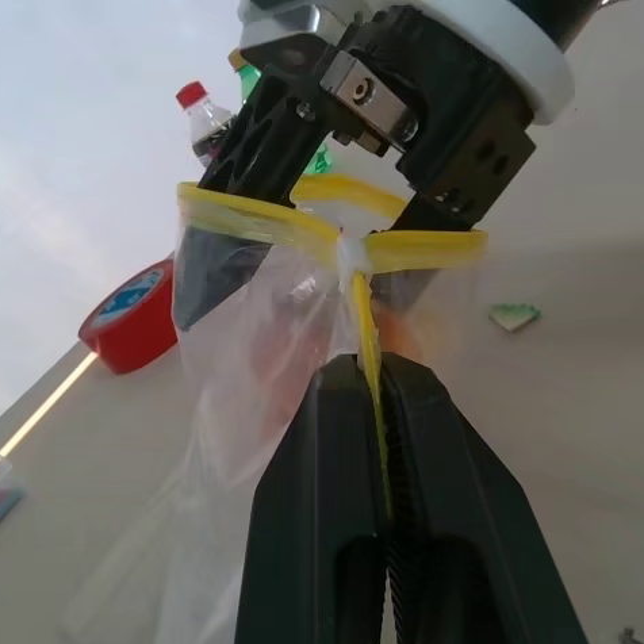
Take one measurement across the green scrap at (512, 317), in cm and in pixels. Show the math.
Real size ~ 2.2 cm
Edges: (488, 316), (536, 319)
Apparent size = sqrt((536 - 488)**2 + (319 - 316)**2) = 48 px
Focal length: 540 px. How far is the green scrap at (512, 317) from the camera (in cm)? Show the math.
Distance = focal length * real size / apparent size = 540 * 2.2 / 48 = 24.8 cm
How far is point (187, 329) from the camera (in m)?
0.191
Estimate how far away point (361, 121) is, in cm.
14.2
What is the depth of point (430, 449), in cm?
6.7
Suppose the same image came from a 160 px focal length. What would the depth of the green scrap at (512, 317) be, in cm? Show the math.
Distance = focal length * real size / apparent size = 160 * 2.2 / 48 = 7.3 cm
